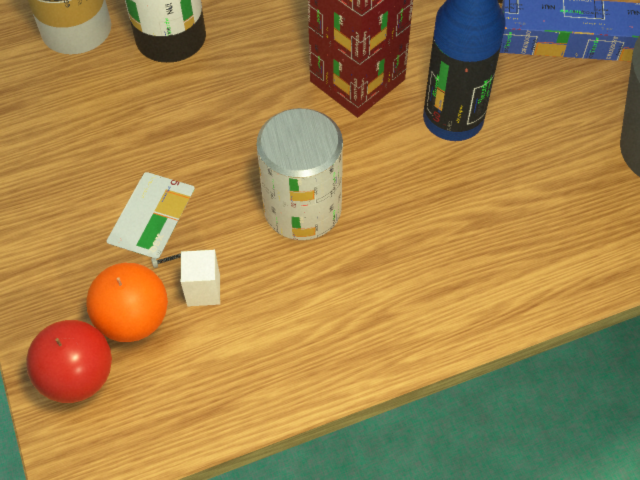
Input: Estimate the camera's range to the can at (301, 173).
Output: 799 mm
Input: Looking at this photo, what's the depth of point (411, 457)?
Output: 1614 mm
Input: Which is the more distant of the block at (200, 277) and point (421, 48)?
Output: point (421, 48)
